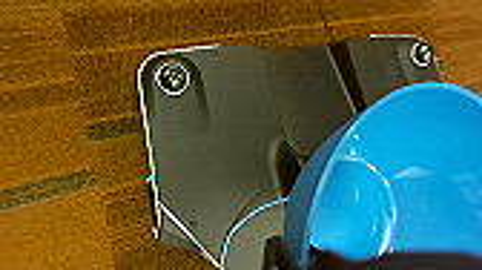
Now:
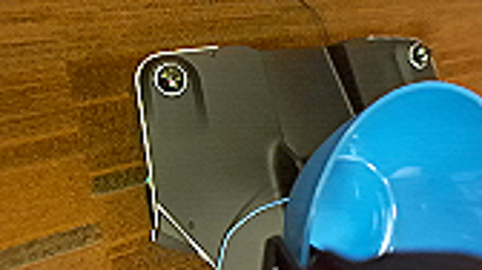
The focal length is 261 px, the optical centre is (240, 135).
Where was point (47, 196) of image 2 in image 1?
[42, 141]
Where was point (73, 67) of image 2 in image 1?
[69, 18]
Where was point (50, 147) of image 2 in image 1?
[46, 94]
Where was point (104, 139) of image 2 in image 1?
[100, 88]
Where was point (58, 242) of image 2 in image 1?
[54, 187]
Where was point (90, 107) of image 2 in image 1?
[86, 57]
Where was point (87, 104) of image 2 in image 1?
[84, 55]
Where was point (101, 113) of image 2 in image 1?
[98, 64]
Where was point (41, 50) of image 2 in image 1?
[37, 0]
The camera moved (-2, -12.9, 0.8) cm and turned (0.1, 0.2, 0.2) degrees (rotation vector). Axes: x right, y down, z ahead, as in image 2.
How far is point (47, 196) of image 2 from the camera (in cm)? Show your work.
Match in image 1: (42, 141)
Lens distortion: small
With the camera's turn undone = (42, 141) rotated by (-0.1, -0.2, -0.2) degrees = (41, 142)
Parallax in y = 142 - 196 = -54 px
Pixels from centre = 142 - 135 = 7 px
Depth = (focal length * move down - pixels from centre * move ahead) / parallax = (261 * (-12.9) - 7 * 0.8) / (-54) = (-3366.9 - 5.6) / (-54) = -3372.5 / (-54) = 62.5 cm
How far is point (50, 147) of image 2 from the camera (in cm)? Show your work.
Match in image 1: (46, 94)
Lens distortion: small
With the camera's turn undone = (46, 94) rotated by (-0.1, -0.2, -0.2) degrees = (44, 95)
Parallax in y = 95 - 147 = -52 px
Pixels from centre = 95 - 135 = -40 px
Depth = (focal length * move down - pixels from centre * move ahead) / parallax = (261 * (-12.9) - (-40) * 0.8) / (-52) = (-3366.9 - (-32)) / (-52) = -3334.9 / (-52) = 64.1 cm
